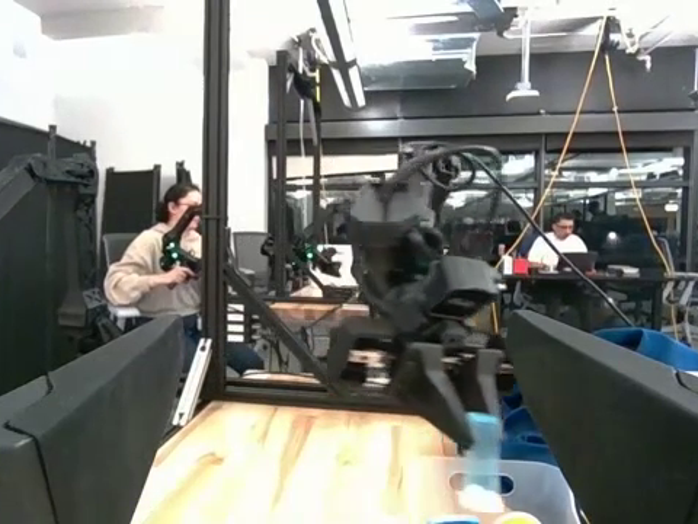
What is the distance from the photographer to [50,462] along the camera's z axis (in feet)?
0.194

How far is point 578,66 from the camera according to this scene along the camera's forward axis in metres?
4.348

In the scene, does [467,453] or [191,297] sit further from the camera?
[191,297]

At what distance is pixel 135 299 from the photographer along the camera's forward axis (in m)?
1.756

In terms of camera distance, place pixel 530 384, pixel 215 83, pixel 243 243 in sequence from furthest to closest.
pixel 243 243, pixel 215 83, pixel 530 384

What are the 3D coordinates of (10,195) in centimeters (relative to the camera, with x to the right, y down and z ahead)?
(-57.4, -11.2, 75.7)

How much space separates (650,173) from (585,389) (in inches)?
201.19

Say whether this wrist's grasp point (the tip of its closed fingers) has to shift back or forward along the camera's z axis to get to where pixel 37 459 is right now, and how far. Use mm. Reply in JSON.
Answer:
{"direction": "back", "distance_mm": 53}

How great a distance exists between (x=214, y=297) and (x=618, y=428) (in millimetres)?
753

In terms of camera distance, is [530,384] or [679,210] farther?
[679,210]

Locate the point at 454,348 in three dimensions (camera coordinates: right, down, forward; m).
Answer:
(0.085, 0.071, 0.394)

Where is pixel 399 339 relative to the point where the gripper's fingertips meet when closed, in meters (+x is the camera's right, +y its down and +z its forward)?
(0.036, 0.041, 0.260)

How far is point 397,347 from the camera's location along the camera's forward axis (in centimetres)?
37.2

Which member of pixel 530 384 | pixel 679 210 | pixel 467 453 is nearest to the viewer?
pixel 530 384

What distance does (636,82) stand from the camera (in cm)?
432.3

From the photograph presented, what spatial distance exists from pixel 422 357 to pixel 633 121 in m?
4.861

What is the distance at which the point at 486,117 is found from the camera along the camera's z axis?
14.507ft

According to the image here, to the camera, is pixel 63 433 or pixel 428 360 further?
pixel 428 360

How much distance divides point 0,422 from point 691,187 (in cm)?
531.4

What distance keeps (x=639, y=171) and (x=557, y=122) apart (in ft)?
2.735

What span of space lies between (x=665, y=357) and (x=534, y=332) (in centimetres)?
51.3

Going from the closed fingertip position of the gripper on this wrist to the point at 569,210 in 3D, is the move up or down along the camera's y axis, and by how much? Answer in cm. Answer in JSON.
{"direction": "up", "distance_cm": 48.9}

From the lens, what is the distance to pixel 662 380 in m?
0.074

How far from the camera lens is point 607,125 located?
4376 millimetres

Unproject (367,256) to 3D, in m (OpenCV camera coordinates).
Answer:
(0.016, -0.005, 0.435)

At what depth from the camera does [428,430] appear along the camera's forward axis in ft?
2.340

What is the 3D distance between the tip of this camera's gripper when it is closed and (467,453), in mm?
279
